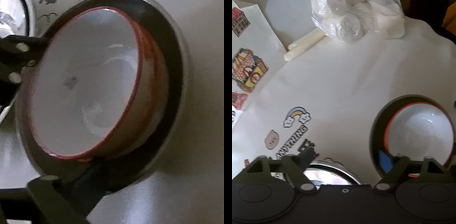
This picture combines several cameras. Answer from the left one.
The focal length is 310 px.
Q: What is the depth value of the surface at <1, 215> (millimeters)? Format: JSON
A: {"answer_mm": 74}
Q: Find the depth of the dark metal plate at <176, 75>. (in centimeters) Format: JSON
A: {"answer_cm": 14.6}
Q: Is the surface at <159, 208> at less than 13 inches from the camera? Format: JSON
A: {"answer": true}
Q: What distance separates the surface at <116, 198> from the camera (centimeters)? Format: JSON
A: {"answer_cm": 21.8}
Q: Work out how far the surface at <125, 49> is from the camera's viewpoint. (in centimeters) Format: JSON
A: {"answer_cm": 16.4}
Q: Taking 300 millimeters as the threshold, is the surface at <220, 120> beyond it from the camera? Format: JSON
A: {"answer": false}
